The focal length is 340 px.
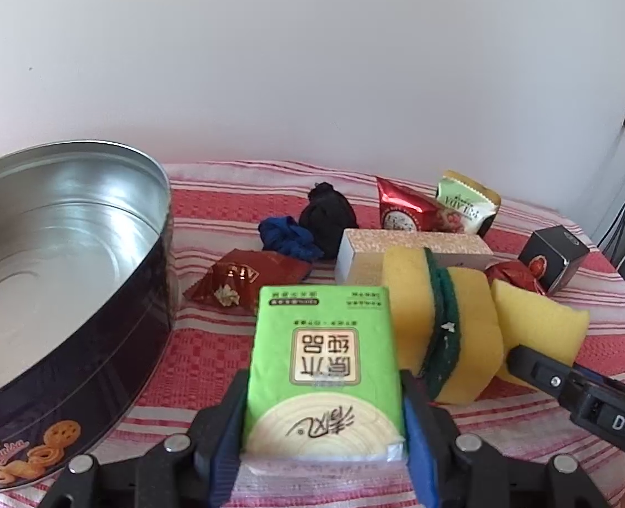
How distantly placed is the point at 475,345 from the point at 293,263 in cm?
11.6

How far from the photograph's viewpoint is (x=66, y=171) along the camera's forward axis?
9.45 inches

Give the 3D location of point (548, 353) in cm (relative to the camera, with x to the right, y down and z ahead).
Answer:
(14.2, 5.6, 16.2)

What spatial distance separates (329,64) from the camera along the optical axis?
1.059 ft

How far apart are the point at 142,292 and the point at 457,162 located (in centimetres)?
42.8

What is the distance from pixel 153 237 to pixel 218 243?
52 millimetres

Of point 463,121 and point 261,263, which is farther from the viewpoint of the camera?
point 463,121

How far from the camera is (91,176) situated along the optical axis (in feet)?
0.80

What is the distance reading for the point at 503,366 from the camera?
0.570 feet

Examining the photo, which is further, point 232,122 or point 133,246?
point 232,122

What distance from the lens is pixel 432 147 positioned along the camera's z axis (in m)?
0.41

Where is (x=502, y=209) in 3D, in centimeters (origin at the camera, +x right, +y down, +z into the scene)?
(27.5, -7.1, 43.8)

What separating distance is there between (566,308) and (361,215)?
0.698ft

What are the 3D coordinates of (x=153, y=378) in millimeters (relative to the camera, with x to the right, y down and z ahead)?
(-87, 65, 161)

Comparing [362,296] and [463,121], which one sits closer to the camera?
[362,296]

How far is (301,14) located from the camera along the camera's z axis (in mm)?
281

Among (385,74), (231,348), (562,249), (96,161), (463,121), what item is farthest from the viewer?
(463,121)

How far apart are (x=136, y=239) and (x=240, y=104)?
0.19 meters

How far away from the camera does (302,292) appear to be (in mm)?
127

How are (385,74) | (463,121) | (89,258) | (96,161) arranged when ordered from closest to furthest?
(89,258)
(96,161)
(385,74)
(463,121)

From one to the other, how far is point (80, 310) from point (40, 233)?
0.11 metres

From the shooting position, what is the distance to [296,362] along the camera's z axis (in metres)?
0.10

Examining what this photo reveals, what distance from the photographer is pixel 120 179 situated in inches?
9.43
